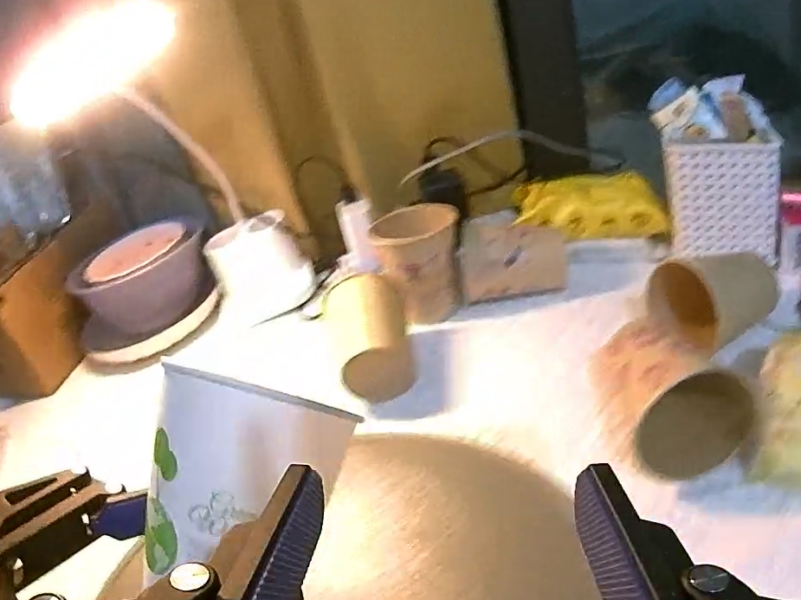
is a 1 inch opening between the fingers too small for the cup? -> Yes
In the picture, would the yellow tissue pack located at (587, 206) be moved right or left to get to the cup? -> left
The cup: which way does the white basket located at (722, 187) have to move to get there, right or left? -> left
